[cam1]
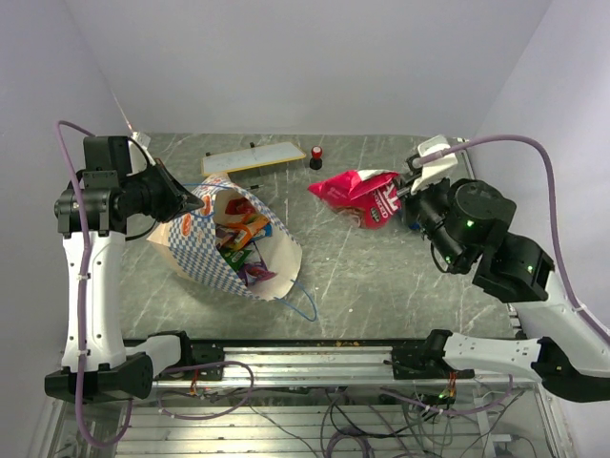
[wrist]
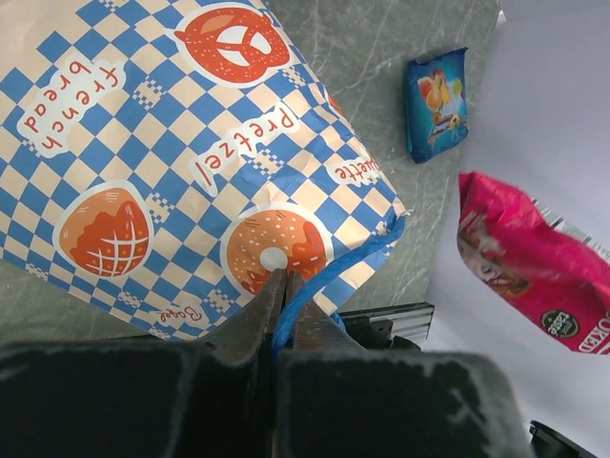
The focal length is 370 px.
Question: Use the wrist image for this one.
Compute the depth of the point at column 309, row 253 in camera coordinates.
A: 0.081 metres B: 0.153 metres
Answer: B

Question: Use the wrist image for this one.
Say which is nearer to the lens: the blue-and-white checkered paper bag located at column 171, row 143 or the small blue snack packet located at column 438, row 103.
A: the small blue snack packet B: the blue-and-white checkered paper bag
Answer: B

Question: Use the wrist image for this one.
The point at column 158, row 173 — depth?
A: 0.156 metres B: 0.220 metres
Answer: A

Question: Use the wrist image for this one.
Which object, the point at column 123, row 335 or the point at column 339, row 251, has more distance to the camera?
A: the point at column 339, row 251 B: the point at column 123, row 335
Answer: B

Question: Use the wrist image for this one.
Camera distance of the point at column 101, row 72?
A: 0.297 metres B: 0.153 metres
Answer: B

